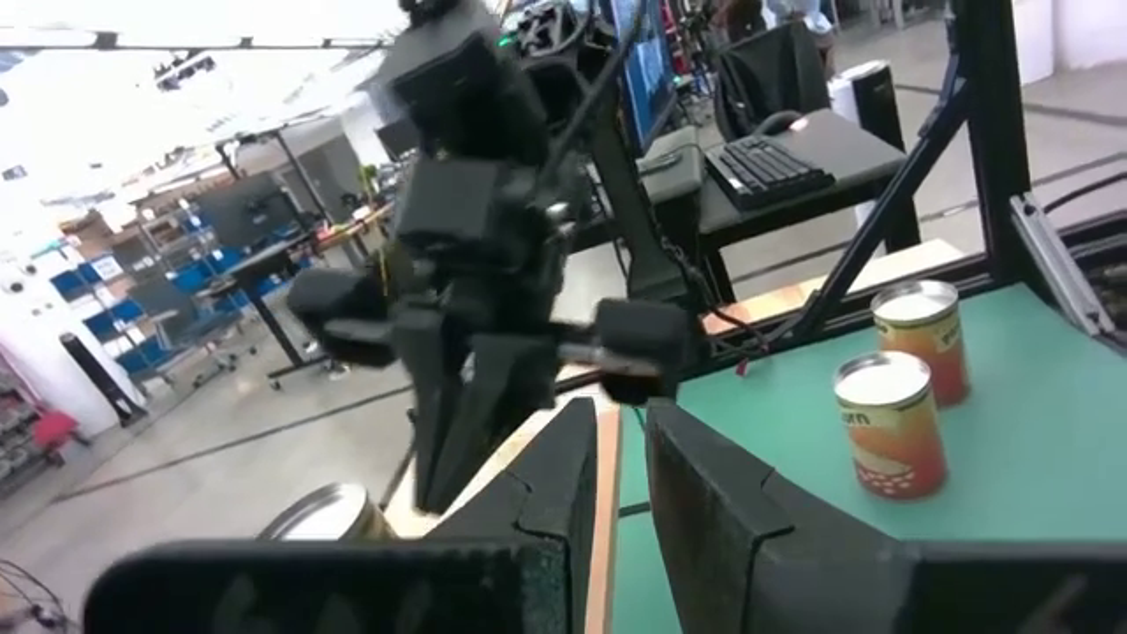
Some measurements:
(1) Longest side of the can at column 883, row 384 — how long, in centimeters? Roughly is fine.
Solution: About 12 cm
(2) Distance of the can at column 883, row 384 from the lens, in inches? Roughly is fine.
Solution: About 17 in
